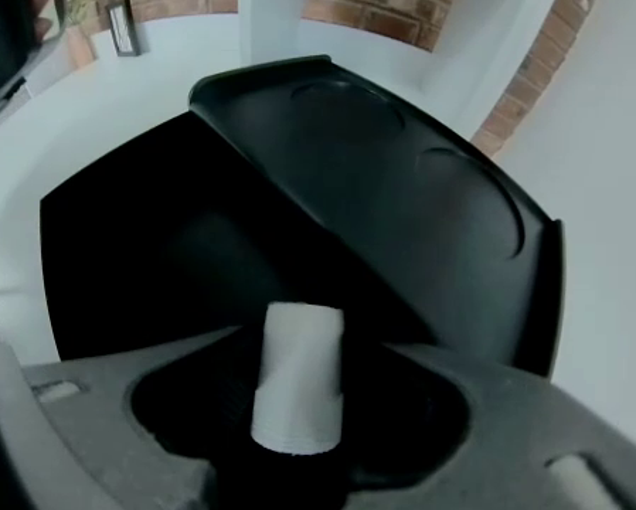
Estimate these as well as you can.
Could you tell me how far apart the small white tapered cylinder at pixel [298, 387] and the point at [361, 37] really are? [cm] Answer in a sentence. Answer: Measured point to point, the small white tapered cylinder at pixel [298, 387] and the point at [361, 37] are 50.4 centimetres apart.
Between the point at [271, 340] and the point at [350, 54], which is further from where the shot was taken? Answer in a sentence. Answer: Seen from the camera, of the point at [350, 54] and the point at [271, 340] the further one is the point at [350, 54].
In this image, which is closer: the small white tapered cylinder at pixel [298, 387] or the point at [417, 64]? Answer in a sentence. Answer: Between the point at [417, 64] and the small white tapered cylinder at pixel [298, 387], the nearer to the camera turns out to be the small white tapered cylinder at pixel [298, 387].
